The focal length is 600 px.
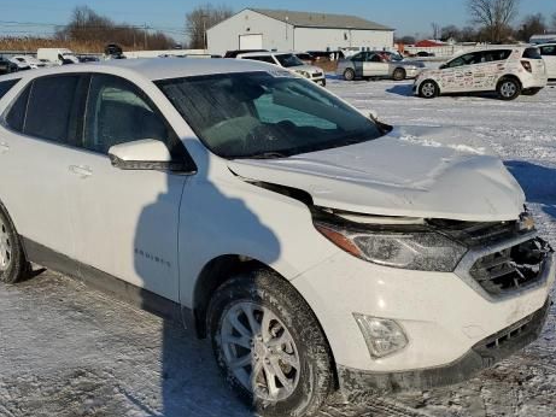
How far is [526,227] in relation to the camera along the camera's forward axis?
10.1ft

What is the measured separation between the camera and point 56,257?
418 cm

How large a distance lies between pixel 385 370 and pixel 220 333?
0.92 meters

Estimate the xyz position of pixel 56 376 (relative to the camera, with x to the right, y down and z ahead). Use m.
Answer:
(-1.30, 0.99, 3.46)

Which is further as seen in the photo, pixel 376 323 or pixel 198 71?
pixel 198 71

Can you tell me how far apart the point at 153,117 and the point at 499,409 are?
2483mm

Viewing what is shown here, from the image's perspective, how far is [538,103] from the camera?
1746cm

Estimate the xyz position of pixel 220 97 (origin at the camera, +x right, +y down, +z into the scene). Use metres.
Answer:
(-0.36, -0.69, 3.74)

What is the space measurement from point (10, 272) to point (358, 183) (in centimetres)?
321

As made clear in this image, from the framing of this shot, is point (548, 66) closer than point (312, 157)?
No

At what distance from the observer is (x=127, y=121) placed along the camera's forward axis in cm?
372

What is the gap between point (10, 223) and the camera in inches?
181

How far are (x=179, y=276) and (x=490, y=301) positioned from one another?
160cm

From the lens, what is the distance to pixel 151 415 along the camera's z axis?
308 centimetres

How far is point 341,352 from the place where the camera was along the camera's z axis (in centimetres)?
271

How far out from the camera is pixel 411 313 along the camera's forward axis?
2606 millimetres

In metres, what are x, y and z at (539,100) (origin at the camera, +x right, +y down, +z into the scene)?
(7.61, -3.13, 18.13)

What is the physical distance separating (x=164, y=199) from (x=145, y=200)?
0.52 ft

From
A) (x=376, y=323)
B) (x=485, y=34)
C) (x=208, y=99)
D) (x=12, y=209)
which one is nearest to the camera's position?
(x=376, y=323)

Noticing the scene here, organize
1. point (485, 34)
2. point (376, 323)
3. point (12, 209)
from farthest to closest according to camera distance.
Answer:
point (485, 34)
point (12, 209)
point (376, 323)

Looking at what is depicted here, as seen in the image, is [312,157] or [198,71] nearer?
[312,157]

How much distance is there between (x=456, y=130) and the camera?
14.4 feet

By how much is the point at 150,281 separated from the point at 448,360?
1.71m
